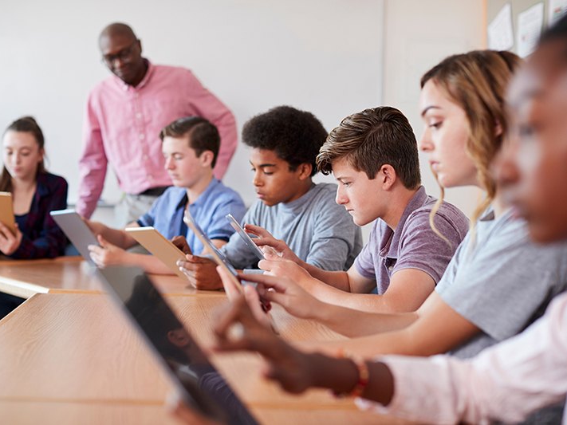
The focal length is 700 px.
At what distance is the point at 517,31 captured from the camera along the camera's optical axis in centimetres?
332

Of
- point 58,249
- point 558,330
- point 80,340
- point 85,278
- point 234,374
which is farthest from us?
point 58,249

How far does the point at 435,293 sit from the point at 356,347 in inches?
10.3

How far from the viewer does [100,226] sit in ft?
9.80

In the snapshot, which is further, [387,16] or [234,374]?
[387,16]

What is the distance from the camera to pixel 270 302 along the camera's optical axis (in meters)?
1.51

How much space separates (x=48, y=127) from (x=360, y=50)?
1845 millimetres

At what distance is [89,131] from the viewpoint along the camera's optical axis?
147 inches

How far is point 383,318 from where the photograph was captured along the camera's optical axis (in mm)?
1316

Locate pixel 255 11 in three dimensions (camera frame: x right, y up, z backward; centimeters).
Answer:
(-16, 114, -397)

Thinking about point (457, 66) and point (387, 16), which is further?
point (387, 16)

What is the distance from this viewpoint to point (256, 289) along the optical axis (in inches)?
54.6

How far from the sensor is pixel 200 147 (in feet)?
9.44

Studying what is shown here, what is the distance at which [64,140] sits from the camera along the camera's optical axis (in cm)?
405

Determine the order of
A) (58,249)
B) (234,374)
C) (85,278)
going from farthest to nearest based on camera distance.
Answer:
1. (58,249)
2. (85,278)
3. (234,374)

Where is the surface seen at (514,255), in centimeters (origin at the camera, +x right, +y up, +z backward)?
(31, -6, -96)

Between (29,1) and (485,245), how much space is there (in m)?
3.68

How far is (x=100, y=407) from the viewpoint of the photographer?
922 millimetres

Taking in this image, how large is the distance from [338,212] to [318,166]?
0.38 m

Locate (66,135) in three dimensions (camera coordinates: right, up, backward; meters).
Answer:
(-1.25, 0.44, -4.04)

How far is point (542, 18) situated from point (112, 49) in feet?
6.46

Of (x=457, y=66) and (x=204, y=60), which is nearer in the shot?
(x=457, y=66)

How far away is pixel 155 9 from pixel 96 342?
305 cm
